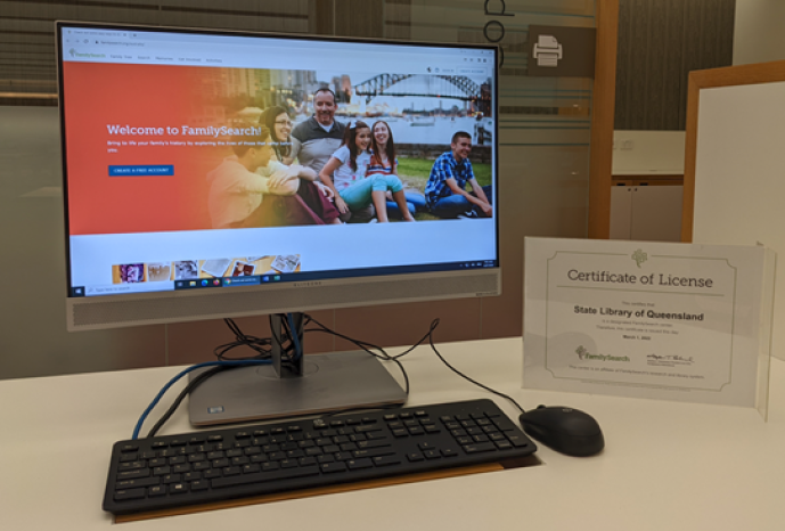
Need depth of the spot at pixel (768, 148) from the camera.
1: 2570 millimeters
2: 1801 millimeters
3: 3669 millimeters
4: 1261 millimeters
4
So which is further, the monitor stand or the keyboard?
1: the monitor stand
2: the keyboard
1
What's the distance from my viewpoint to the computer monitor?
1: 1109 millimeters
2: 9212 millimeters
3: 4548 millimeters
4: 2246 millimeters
1
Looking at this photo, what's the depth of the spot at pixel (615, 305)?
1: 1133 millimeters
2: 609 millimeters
1
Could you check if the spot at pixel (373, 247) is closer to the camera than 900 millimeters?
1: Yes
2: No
2
